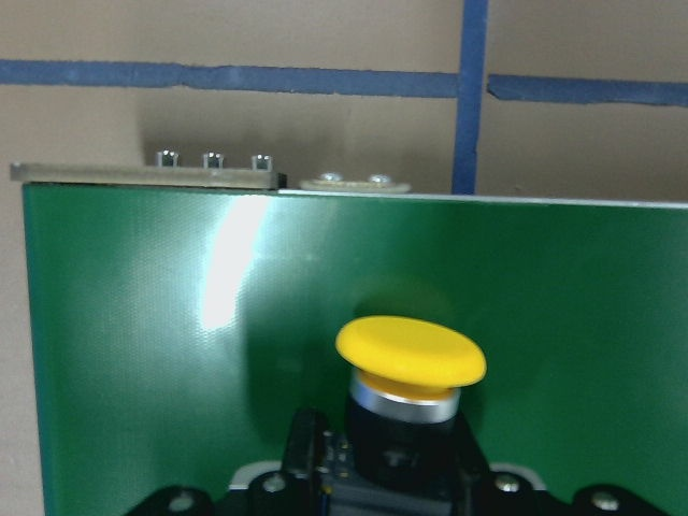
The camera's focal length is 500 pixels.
Please estimate the fingertips' distance from the yellow button at column 412, row 352. 0.043 meters
